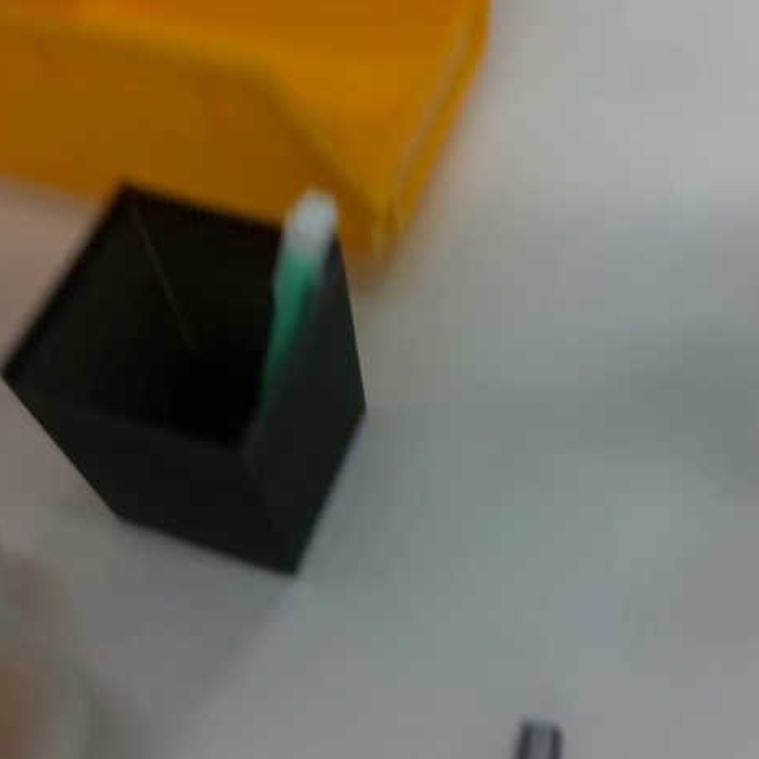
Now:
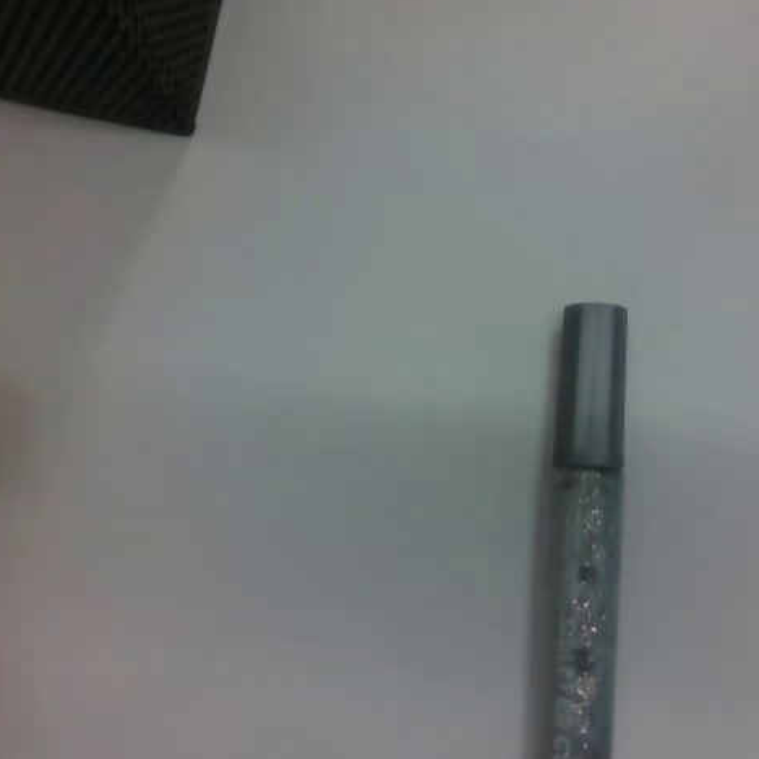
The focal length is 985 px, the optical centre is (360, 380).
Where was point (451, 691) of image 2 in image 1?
out of view
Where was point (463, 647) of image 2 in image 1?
out of view
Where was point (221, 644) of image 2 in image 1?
out of view
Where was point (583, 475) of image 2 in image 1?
out of view
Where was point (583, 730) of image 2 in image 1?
out of view
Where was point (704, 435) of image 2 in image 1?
out of view
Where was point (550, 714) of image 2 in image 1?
out of view
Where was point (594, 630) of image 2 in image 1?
out of view
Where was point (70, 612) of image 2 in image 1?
out of view
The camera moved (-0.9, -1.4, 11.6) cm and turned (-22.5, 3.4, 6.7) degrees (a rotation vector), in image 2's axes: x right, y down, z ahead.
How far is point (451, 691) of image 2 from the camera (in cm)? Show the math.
In image 1: out of view, so can't triangulate
Depth ≈ 20.5 cm
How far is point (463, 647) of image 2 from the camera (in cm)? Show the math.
In image 1: out of view, so can't triangulate
Depth ≈ 20.6 cm
